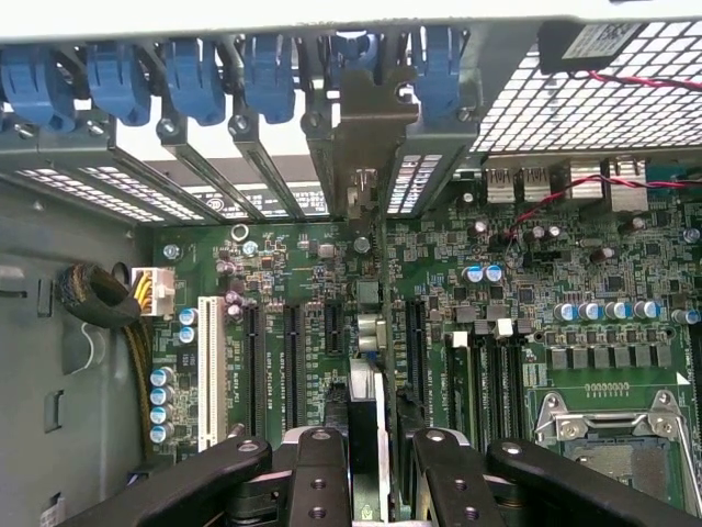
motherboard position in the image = (461,331)
